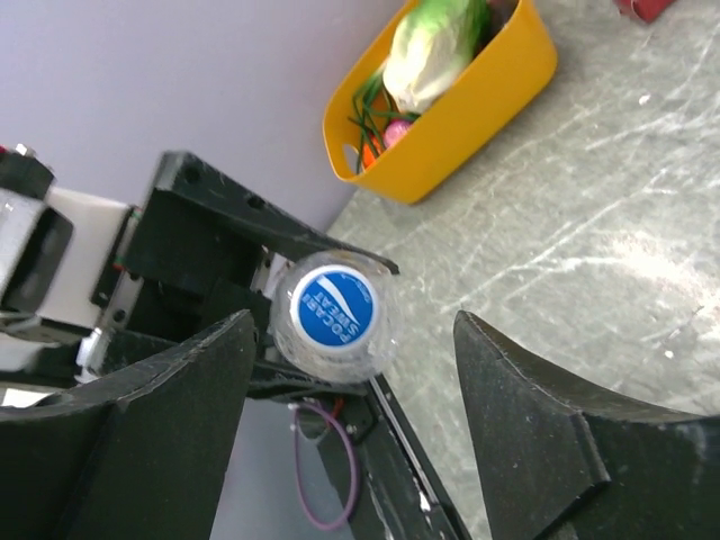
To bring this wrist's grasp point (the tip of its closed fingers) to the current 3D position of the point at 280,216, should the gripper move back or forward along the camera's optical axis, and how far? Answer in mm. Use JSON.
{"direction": "forward", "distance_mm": 78}

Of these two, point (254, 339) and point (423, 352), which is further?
point (423, 352)

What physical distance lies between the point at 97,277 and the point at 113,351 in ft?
0.130

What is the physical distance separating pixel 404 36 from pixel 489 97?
0.119m

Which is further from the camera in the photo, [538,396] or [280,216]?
[280,216]

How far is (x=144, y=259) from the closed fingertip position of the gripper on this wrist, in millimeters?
117

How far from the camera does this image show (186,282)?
22.3 cm

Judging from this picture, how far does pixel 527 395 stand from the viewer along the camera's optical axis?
0.079 metres

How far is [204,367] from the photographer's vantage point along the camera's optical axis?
103 millimetres

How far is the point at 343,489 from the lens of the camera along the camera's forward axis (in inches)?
22.47

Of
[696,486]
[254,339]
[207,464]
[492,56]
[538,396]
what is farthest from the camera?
[492,56]

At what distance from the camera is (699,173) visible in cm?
38.8

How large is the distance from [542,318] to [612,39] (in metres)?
0.327

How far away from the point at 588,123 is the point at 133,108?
580mm

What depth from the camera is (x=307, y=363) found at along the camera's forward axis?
0.633 feet

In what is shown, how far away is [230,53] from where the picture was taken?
1.989 ft

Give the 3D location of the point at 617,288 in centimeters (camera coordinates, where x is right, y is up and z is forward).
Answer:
(23.2, -2.0, 40.9)

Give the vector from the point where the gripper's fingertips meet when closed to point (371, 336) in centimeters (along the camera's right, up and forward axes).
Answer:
(0.7, -0.6, 0.4)

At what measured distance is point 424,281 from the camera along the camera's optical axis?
0.587m

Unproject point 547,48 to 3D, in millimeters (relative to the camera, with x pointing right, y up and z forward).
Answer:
(204, 249, 500)

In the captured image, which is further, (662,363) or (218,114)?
(218,114)

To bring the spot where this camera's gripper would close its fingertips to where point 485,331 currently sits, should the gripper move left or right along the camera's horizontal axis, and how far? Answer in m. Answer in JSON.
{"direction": "right", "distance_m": 0.037}

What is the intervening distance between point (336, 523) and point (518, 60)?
0.594 m

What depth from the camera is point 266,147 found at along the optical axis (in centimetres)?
70.3

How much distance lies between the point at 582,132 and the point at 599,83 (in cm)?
5.9

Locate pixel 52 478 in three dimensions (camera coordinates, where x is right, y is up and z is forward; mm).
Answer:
(-41, -27, 57)

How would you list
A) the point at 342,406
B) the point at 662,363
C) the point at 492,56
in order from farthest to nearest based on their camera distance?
the point at 342,406 → the point at 492,56 → the point at 662,363
